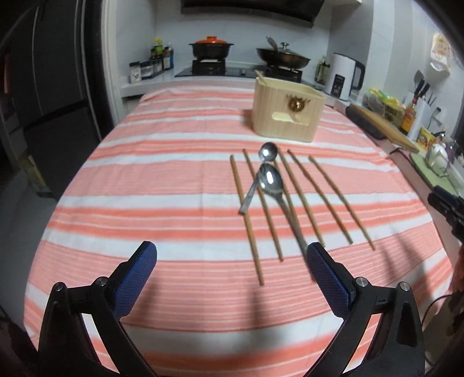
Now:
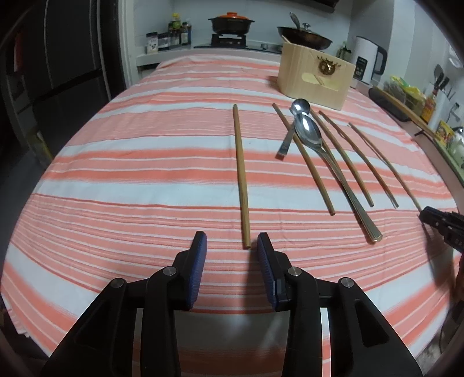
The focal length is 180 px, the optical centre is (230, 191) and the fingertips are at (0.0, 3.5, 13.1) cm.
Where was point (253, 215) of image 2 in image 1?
[217, 266]
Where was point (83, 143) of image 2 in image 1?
[81, 196]
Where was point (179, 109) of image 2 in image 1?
[159, 162]
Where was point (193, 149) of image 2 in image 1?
[172, 209]
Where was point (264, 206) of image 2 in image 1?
[225, 258]
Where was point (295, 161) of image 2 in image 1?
[254, 214]
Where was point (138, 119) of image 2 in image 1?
[125, 173]
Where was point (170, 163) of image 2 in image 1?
[155, 223]
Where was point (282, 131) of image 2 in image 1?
[247, 183]
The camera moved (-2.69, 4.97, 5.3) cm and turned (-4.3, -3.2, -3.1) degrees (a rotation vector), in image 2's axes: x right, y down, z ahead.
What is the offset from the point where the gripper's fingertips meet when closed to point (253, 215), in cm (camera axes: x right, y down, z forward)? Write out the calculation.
Same point in image 1: (217, 266)
Lens distortion: too large to triangulate
Depth by eye ~ 14.3 cm
Right of the camera = (x - centre x) * depth / focal length = (253 - 230) * 14.3 / 180 = 1.8 cm
Down from the camera = (y - centre y) * depth / focal length = (215 - 191) * 14.3 / 180 = 1.9 cm
From the fingertips = (right, down, depth) - fingertips = (1.8, 1.9, 14.3) - (0.0, 3.5, 13.1) = (1.8, -1.6, 1.2) cm
Between the fingers? no
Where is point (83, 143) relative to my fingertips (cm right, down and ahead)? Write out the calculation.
Same point in image 1: (81, 196)
Lens distortion: too large to triangulate
Depth by eye ~ 20.2 cm
Right of the camera ~ -22.8 cm
Down from the camera ~ -7.4 cm
From the fingertips = (right, down, depth) - fingertips = (-22.8, -7.4, 20.2) - (0.0, 3.5, 13.1) = (-22.8, -10.9, 7.1) cm
Between the fingers? no
